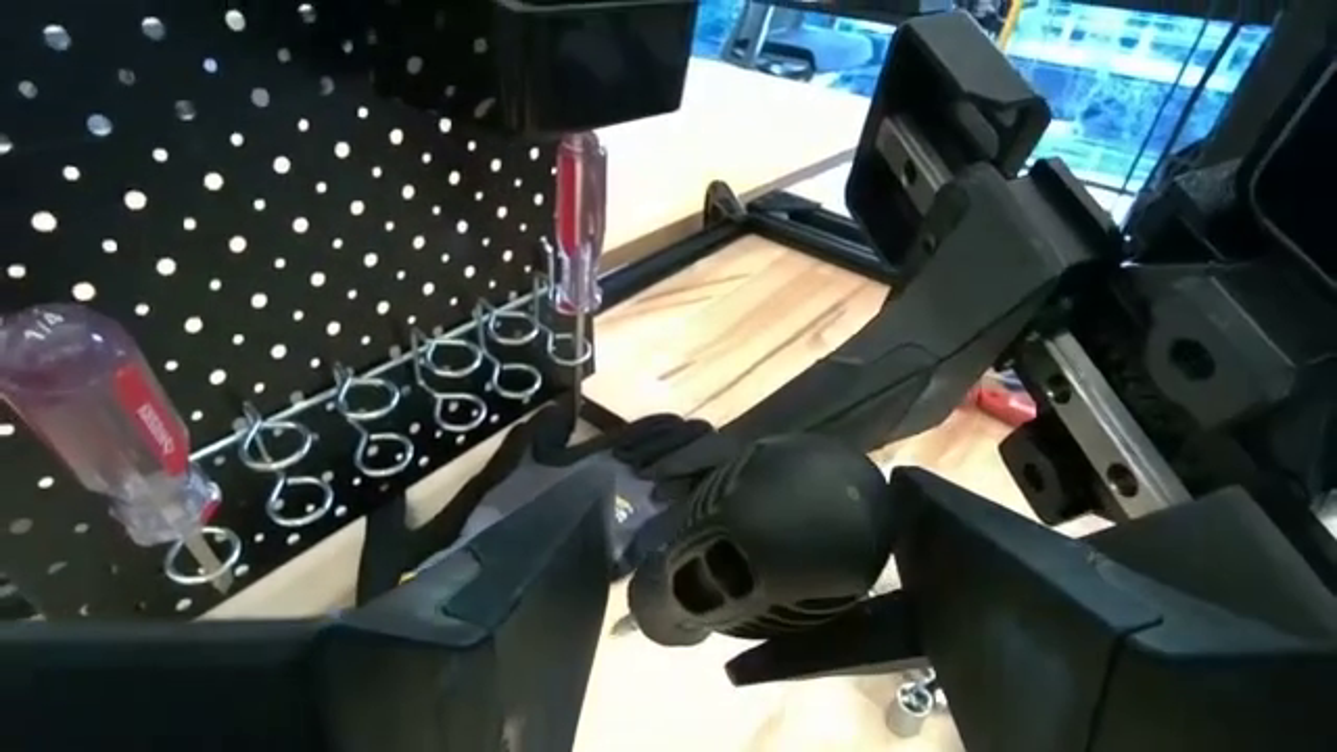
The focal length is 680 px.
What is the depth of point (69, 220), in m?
0.222
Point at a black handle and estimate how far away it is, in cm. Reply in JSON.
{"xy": [765, 544], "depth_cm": 9.6}
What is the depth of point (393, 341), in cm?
33.5
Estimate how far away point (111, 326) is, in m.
0.168
